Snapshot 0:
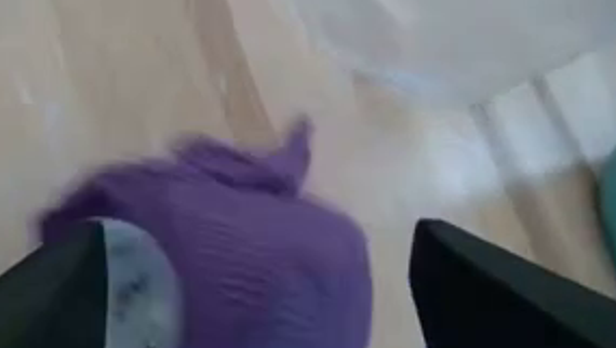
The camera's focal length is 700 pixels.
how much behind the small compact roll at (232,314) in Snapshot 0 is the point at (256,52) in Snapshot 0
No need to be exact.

about 10 cm

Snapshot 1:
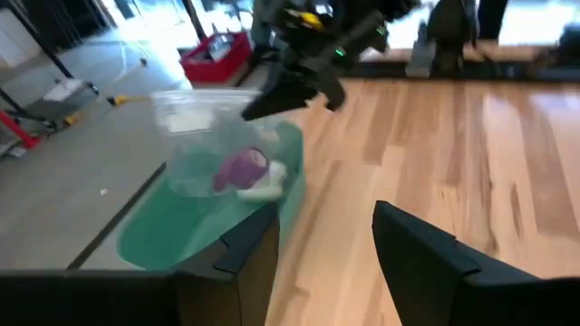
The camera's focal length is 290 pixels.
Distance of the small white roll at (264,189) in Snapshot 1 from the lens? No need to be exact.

about 48 cm

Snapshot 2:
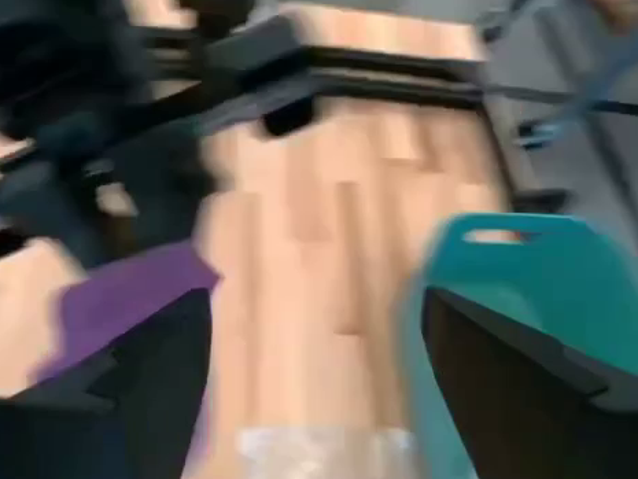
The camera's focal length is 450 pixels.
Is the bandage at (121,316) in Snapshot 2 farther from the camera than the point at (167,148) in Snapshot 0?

no

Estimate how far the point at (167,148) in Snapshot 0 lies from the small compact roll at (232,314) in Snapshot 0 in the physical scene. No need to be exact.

about 8 cm

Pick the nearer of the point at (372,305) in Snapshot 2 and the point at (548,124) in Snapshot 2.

the point at (372,305) in Snapshot 2

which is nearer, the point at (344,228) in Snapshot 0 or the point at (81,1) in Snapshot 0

the point at (344,228) in Snapshot 0

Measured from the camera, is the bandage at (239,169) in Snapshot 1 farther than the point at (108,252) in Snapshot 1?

no

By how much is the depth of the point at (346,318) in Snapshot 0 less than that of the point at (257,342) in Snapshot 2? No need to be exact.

28 cm

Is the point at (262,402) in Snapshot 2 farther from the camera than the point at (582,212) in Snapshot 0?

yes

